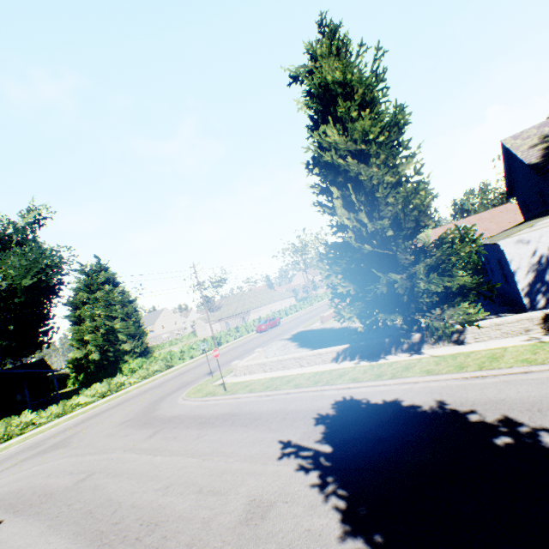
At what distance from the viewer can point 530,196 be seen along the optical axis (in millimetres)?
23266

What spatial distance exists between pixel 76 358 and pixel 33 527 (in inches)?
1904

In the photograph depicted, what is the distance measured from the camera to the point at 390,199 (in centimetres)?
1122

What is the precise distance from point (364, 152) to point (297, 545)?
12.5 meters

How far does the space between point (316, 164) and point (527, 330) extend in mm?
10868

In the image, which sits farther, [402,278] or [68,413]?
[68,413]

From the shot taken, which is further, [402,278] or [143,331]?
[143,331]

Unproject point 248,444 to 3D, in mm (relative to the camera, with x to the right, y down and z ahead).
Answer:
(-805, 5239, 8445)

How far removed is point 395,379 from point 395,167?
28.0 ft

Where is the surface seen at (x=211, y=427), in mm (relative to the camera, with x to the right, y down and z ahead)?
(-2455, 5962, 10688)

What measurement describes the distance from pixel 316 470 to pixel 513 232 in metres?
14.5

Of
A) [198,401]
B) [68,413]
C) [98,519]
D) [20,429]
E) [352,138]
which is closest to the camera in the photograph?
[98,519]

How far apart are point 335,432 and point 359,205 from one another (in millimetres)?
9187

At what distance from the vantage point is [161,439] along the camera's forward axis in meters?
11.0

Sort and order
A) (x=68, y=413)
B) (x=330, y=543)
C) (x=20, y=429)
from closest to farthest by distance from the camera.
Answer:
(x=330, y=543) < (x=20, y=429) < (x=68, y=413)

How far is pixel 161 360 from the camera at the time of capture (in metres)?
30.9

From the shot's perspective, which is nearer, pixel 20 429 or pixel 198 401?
pixel 198 401

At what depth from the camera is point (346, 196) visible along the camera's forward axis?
40.9 feet

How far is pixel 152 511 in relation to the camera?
21.8 feet

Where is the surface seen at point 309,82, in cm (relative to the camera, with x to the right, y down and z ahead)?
(162, -895, 1282)

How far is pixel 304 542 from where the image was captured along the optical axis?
4590 millimetres

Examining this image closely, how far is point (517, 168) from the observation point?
937 inches

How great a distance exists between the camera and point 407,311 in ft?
36.6
